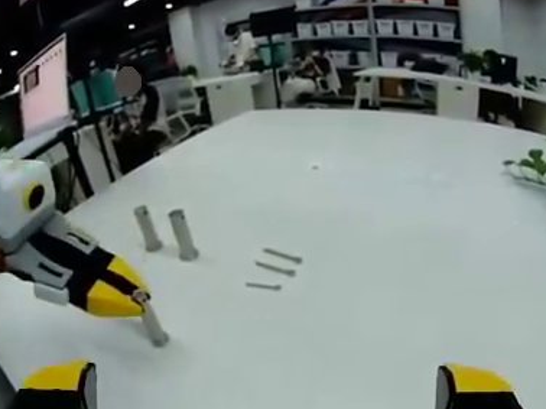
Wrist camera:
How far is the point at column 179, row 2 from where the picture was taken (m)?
5.289 metres
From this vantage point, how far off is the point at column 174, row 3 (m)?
5.289 metres
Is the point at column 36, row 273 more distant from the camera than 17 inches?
no
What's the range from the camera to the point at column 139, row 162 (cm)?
241.3 centimetres
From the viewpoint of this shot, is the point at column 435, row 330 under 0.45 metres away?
yes
